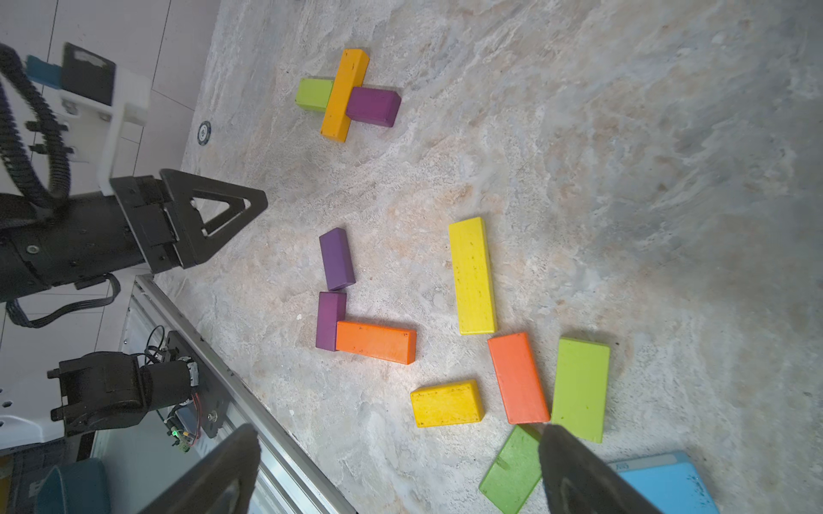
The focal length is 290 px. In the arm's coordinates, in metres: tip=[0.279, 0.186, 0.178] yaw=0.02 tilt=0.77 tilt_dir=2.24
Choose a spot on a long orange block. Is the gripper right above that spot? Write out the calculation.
Long orange block: pixel (521, 391)
Where the gripper would land: (499, 364)
Offset right in the image: about 0.016 m
Offset up in the image: about -0.017 m
Image right, in the arm's axes = (cos(yaw), sin(yaw)) = (cos(0.02), sin(0.02)) = (1.000, 0.020)
Image up, in the arm's axes = (-sin(yaw), cos(yaw)) = (-0.020, 1.000)
Move = offset right * image right + offset up * image up = 0.016 * (1.000, 0.020) + (-0.017) * (-0.020, 1.000) = (0.016, -0.017) m
Target = tip + move = (0.279, 0.186) + (0.016, -0.017) = (0.295, 0.169) m
Length of the move = sqrt(0.016^2 + (-0.017)^2) = 0.023 m
Lined up (within 0.02 m)? 0.023 >= 0.02, so no
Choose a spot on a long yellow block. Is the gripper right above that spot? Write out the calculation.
Long yellow block: pixel (355, 59)
Where the gripper would land: (499, 364)
Offset right in the image: about -0.145 m
Offset up in the image: about 0.302 m
Image right, in the arm's axes = (cos(yaw), sin(yaw)) = (cos(0.02), sin(0.02)) = (1.000, 0.020)
Image up, in the arm's axes = (-sin(yaw), cos(yaw)) = (-0.020, 1.000)
Move = offset right * image right + offset up * image up = -0.145 * (1.000, 0.020) + 0.302 * (-0.020, 1.000) = (-0.151, 0.299) m
Target = tip + move = (0.279, 0.186) + (-0.151, 0.299) = (0.128, 0.485) m
Length of the move = sqrt((-0.151)^2 + 0.299^2) = 0.335 m
Lined up (within 0.02 m)? 0.335 >= 0.02, so no
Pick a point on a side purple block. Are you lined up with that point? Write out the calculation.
Side purple block: pixel (338, 266)
Where the gripper would land: (499, 364)
Offset right in the image: about -0.170 m
Offset up in the image: about 0.083 m
Image right, in the arm's axes = (cos(yaw), sin(yaw)) = (cos(0.02), sin(0.02)) = (1.000, 0.020)
Image up, in the arm's axes = (-sin(yaw), cos(yaw)) = (-0.020, 1.000)
Move = offset right * image right + offset up * image up = -0.170 * (1.000, 0.020) + 0.083 * (-0.020, 1.000) = (-0.172, 0.080) m
Target = tip + move = (0.279, 0.186) + (-0.172, 0.080) = (0.107, 0.266) m
Length of the move = sqrt((-0.172)^2 + 0.080^2) = 0.190 m
Lined up (within 0.02 m)? 0.190 >= 0.02, so no
